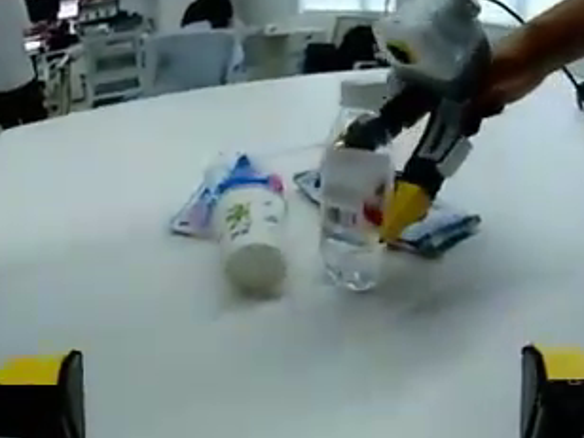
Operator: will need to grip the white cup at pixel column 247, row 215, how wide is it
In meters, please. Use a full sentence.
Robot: The real-world width of the white cup at pixel column 247, row 215 is close to 0.057 m.
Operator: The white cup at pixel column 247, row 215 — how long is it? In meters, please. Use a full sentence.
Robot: Taking its longest dimension, the white cup at pixel column 247, row 215 measures about 0.099 m.
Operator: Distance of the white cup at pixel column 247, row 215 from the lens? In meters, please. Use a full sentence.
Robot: Relative to the camera, the white cup at pixel column 247, row 215 sits at a depth of 0.349 m.
